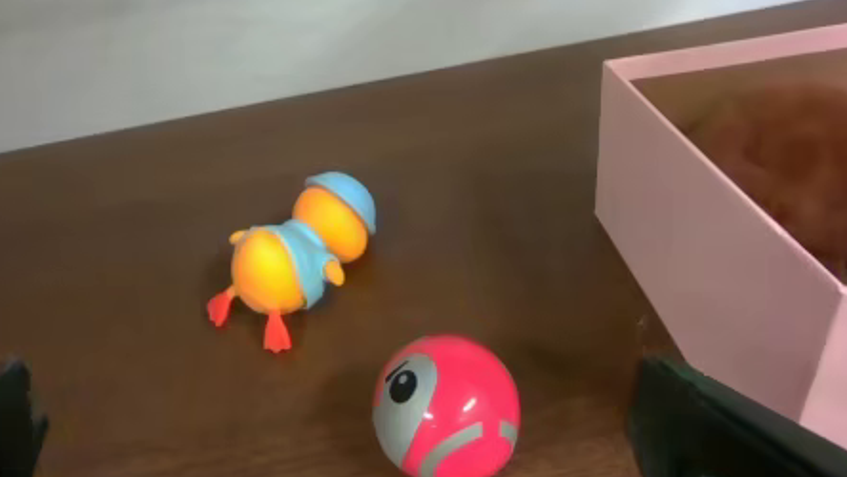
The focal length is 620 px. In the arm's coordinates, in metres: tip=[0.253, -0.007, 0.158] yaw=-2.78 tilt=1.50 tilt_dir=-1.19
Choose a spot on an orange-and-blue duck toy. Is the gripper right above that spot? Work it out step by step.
Orange-and-blue duck toy: at (289, 256)
Where the gripper would land: below the picture
Offset right in the picture ≈ -0.049 m
Offset up in the picture ≈ 0.201 m
Picture right, in the arm's axes = (cos(yaw), sin(yaw)) = (cos(-2.78), sin(-2.78)) = (-0.935, -0.354)
Picture up, in the arm's axes = (-sin(yaw), cos(yaw)) = (0.354, -0.935)
Move = offset right × picture right + offset up × picture up = -0.049 × (-0.935, -0.354) + 0.201 × (0.354, -0.935) = (0.117, -0.171) m
Goal = tip + move = (0.253, -0.007) + (0.117, -0.171) = (0.370, -0.178) m
Distance to move = √(0.117² + (-0.171)²) = 0.207 m
Lined up (within 0.02 m)? 0.207 ≥ 0.02, so no
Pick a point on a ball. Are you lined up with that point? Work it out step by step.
Ball: at (445, 407)
Where the gripper would land: below the picture
Offset right in the picture ≈ 0.020 m
Offset up in the picture ≈ 0.087 m
Picture right, in the arm's axes = (cos(yaw), sin(yaw)) = (cos(-2.78), sin(-2.78)) = (-0.935, -0.354)
Picture up, in the arm's axes = (-sin(yaw), cos(yaw)) = (0.354, -0.935)
Move = offset right × picture right + offset up × picture up = 0.020 × (-0.935, -0.354) + 0.087 × (0.354, -0.935) = (0.012, -0.088) m
Goal = tip + move = (0.253, -0.007) + (0.012, -0.088) = (0.265, -0.095) m
Distance to move = √(0.012² + (-0.088)²) = 0.089 m
Lined up (within 0.02 m)? 0.089 ≥ 0.02, so no
